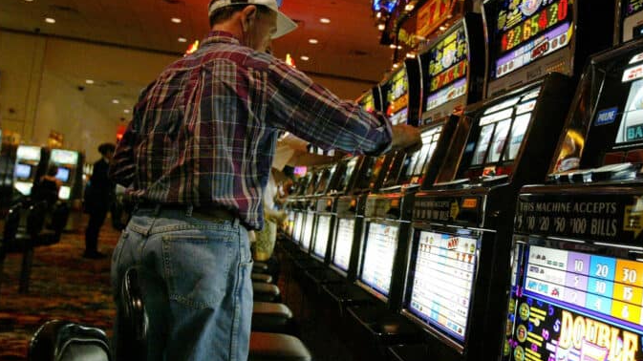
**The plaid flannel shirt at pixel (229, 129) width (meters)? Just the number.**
0.56

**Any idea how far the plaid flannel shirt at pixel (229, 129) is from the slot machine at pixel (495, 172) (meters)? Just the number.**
0.78

